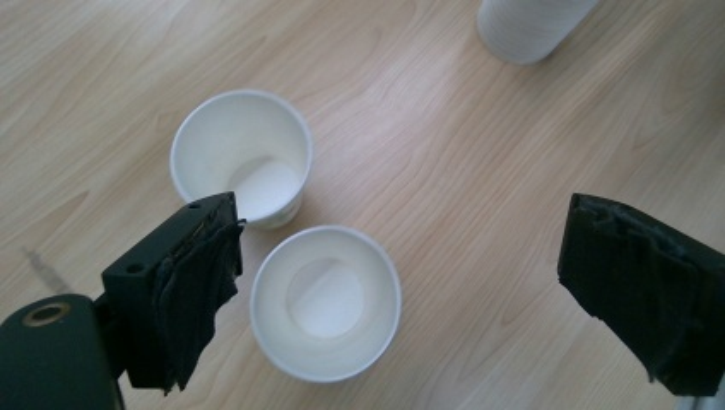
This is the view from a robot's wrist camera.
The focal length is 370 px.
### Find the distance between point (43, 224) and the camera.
About 25.0 centimeters from the camera.

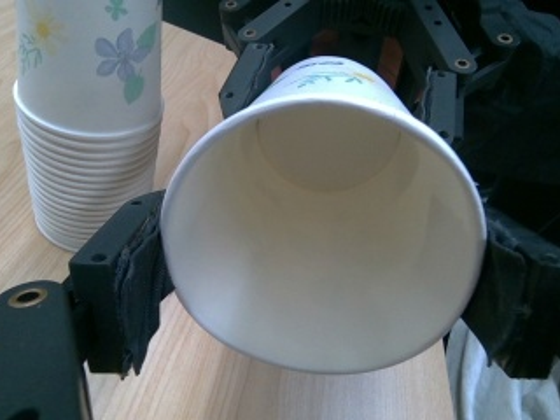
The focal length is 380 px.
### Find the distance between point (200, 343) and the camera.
About 22.1 centimeters from the camera.

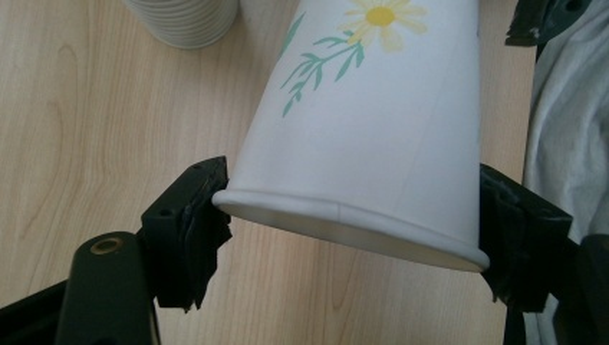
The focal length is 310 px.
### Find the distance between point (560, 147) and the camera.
About 22.9 centimeters from the camera.

